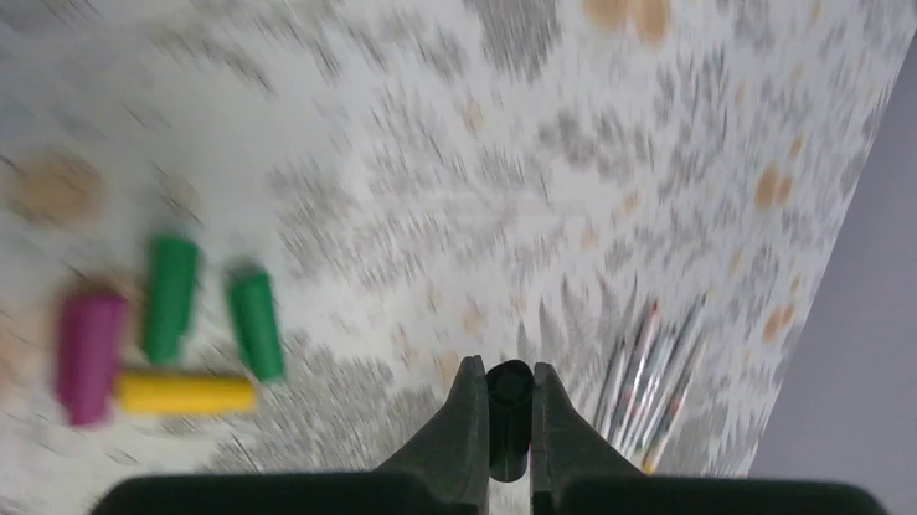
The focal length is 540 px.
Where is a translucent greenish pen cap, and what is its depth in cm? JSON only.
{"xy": [252, 304], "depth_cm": 18.1}
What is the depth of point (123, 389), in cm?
16.4
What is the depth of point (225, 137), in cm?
16.8
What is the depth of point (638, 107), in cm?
30.3
